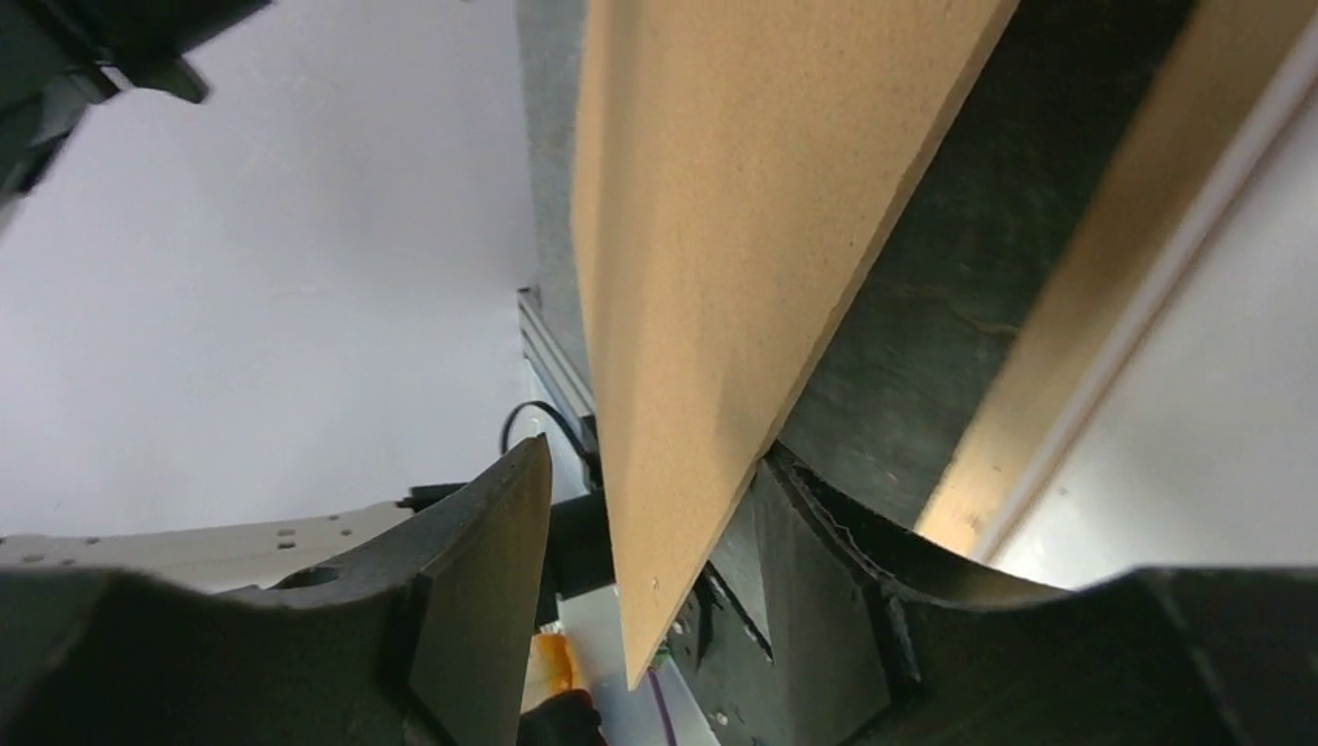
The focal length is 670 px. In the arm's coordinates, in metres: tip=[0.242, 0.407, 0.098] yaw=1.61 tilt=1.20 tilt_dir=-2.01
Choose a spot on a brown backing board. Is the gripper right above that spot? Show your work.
Brown backing board: at (1237, 38)
Going straight down, the gripper lands at: (941, 382)
Error right in the image ≈ 0.047 m
Error up in the image ≈ 0.082 m
Image right, in the arm's axes = (cos(yaw), sin(yaw)) = (cos(1.61), sin(1.61)) = (-0.039, 0.999)
Image up, in the arm's axes = (-sin(yaw), cos(yaw)) = (-0.999, -0.039)
Move = error right × image right + error up × image up = 0.047 × (-0.039, 0.999) + 0.082 × (-0.999, -0.039) = (-0.084, 0.044) m
Target = tip + move = (0.242, 0.407) + (-0.084, 0.044) = (0.158, 0.451) m
Distance to move = √((-0.084)² + 0.044²) = 0.095 m
Lined up (within 0.02 m)? 0.095 ≥ 0.02, so no
